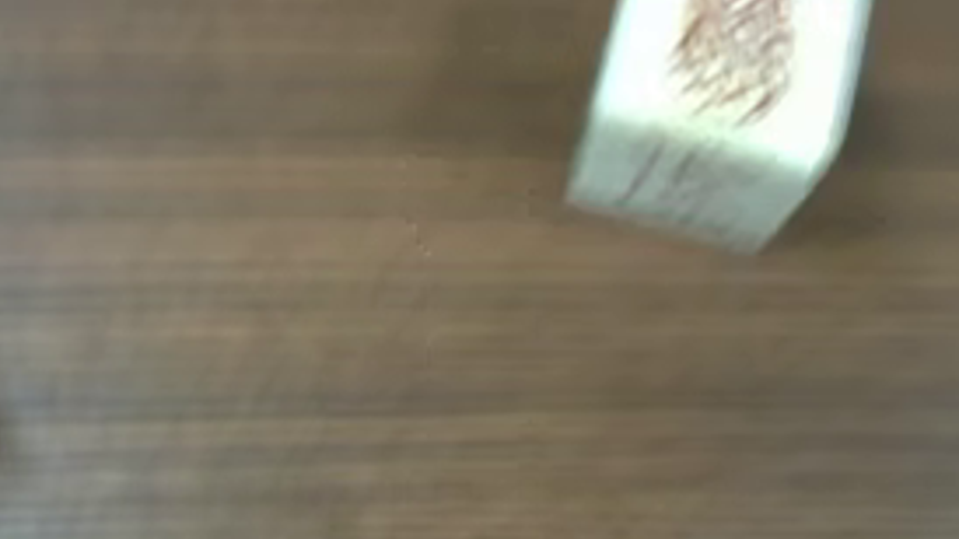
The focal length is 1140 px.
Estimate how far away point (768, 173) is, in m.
0.15
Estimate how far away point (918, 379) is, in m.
0.17
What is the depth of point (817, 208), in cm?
17.4
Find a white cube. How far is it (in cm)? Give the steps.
Pixel: (743, 12)
Opposite edges: (609, 48), (849, 114)
Size in the image = sqrt((849 - 609)^2 + (114 - 48)^2) = 249 px
Actual size ≈ 3.1 cm
Depth = focal length * actual size / size in the image = 1140 * 3.1 / 249 = 14.2 cm
